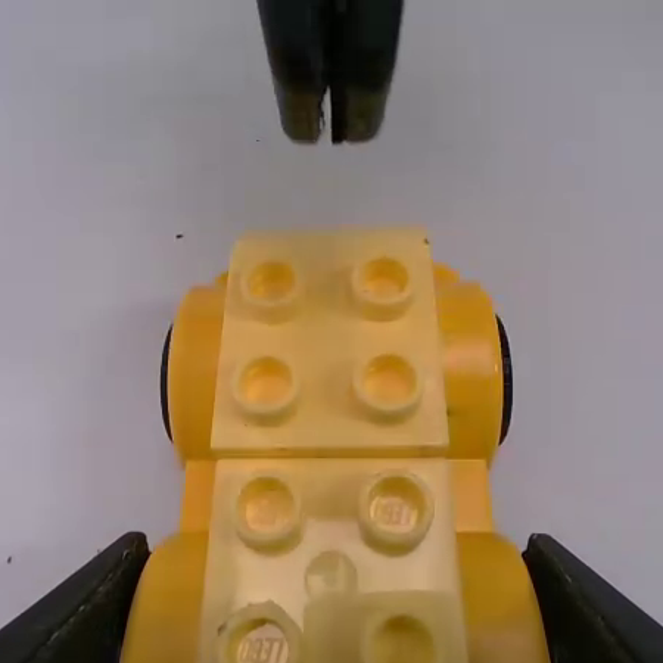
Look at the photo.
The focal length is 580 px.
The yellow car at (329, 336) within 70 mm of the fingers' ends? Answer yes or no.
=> yes
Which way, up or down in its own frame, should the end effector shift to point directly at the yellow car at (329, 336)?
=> up
